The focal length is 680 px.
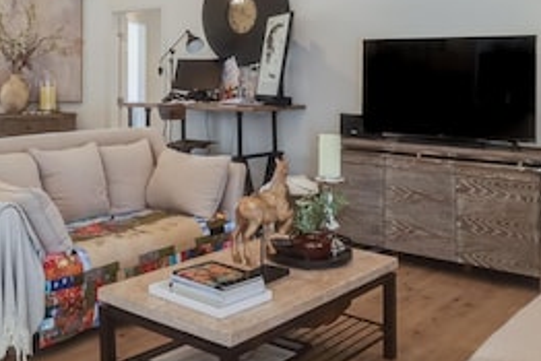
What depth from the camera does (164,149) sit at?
466 cm

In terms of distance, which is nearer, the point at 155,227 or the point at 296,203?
the point at 296,203

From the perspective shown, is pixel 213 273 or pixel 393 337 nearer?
pixel 213 273

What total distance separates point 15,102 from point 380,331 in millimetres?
4740

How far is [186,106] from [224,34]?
0.86m

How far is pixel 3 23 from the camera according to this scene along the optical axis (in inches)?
271

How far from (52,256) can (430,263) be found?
8.95ft

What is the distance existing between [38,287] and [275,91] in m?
2.92

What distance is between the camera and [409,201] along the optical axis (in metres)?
4.75

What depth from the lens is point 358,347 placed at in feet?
11.2

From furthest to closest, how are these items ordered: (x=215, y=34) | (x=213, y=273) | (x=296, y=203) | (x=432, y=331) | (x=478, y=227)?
(x=215, y=34), (x=478, y=227), (x=432, y=331), (x=296, y=203), (x=213, y=273)

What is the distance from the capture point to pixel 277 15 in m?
5.63

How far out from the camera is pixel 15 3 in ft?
22.5

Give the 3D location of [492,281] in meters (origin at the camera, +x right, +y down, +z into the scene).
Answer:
(1.37, 0.61, 4.61)

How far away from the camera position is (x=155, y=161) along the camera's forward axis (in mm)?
4576

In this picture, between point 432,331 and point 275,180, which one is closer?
point 275,180

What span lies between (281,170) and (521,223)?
197cm

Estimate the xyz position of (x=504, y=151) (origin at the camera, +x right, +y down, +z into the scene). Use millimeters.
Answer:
(1457, -207, 4506)

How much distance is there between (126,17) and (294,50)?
236 centimetres

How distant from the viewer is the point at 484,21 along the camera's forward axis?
4.77 m

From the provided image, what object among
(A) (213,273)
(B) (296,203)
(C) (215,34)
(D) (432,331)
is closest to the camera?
(A) (213,273)

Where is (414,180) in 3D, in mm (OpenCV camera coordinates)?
(936, -23, 4724)

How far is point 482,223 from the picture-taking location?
4.49 m
